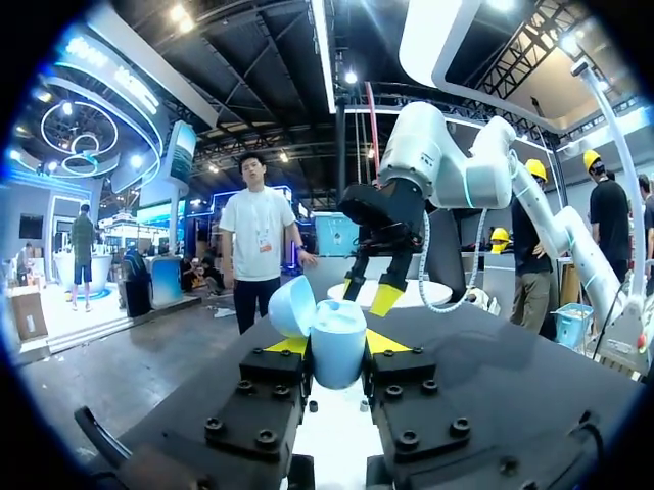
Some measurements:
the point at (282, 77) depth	2.75 m
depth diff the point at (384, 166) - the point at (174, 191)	-2.48 m
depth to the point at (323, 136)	4.78 m
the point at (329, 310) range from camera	0.10 m
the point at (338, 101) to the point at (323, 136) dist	2.14 m
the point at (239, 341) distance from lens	0.40 m
